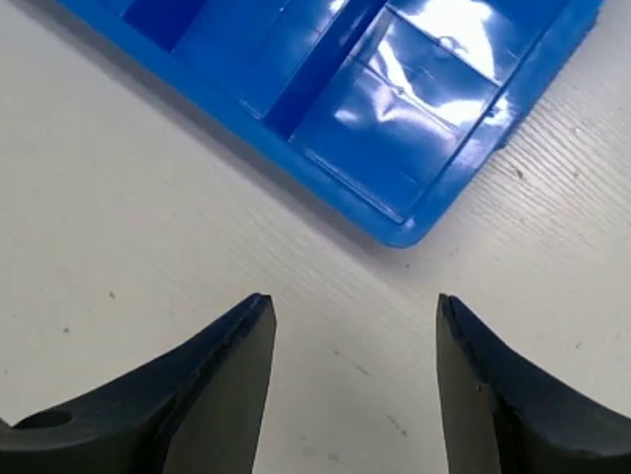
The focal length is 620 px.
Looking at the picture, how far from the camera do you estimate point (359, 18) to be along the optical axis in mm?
326

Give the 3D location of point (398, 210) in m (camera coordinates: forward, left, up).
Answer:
(0.335, -0.046, 0.015)

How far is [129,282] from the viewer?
0.37 m

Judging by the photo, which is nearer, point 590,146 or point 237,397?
point 237,397

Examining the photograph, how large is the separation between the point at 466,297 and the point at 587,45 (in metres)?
0.15

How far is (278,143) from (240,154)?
0.09 meters

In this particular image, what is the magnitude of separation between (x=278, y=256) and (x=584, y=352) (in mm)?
176

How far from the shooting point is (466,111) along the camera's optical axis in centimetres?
32.6

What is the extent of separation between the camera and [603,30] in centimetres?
31.6

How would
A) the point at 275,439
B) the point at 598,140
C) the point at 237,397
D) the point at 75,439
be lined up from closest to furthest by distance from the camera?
the point at 75,439 < the point at 237,397 < the point at 598,140 < the point at 275,439

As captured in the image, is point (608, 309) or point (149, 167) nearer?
point (608, 309)

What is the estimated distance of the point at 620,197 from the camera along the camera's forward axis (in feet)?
1.04

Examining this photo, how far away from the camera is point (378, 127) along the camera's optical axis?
1.102 feet

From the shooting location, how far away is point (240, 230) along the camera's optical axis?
13.95 inches

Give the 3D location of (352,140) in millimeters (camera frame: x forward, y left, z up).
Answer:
(339, -21, 53)

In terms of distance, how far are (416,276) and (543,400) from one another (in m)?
0.26

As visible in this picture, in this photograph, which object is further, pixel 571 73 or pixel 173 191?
pixel 173 191

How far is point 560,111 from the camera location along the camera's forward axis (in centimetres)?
32.1

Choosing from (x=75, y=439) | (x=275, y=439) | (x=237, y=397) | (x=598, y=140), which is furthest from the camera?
(x=275, y=439)

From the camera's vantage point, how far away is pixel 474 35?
32.5 centimetres

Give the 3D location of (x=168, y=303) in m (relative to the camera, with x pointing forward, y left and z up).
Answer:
(0.363, 0.083, -0.038)

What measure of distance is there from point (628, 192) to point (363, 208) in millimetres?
157

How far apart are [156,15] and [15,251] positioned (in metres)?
0.16
